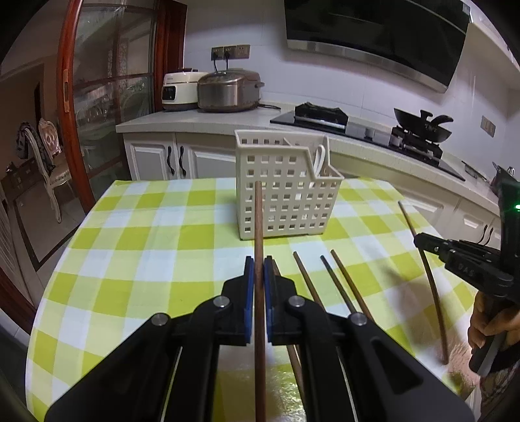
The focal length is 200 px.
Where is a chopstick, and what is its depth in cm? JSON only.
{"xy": [409, 221], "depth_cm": 37.7}
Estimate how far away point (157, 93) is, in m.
1.047
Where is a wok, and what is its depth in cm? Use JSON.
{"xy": [419, 126], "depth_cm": 54.9}
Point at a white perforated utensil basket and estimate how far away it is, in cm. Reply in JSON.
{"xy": [298, 198], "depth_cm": 27.4}
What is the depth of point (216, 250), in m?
0.285
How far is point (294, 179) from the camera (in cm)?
25.2
